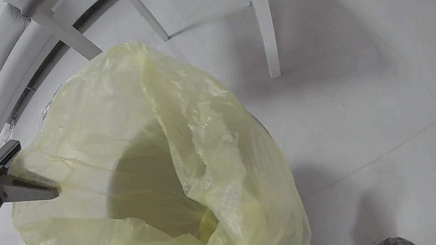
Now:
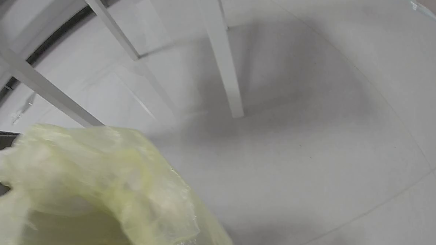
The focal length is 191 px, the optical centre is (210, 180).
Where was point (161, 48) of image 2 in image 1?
[188, 27]
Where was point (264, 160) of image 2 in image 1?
[304, 110]
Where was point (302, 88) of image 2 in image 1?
[326, 49]
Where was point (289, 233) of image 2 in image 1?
[334, 167]
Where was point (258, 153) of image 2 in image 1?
[298, 105]
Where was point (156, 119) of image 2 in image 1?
hidden
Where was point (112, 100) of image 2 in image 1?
hidden
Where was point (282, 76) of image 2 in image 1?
[308, 41]
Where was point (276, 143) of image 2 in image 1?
[312, 95]
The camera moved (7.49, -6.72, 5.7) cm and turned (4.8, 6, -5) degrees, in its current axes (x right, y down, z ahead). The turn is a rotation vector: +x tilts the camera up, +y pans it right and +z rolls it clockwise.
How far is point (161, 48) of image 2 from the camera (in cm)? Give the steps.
In image 1: (188, 27)
Lens distortion: too large to triangulate
Estimated depth ≈ 58.6 cm
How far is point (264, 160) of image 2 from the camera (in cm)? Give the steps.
In image 1: (304, 110)
Lens distortion: too large to triangulate
Estimated depth ≈ 36.5 cm
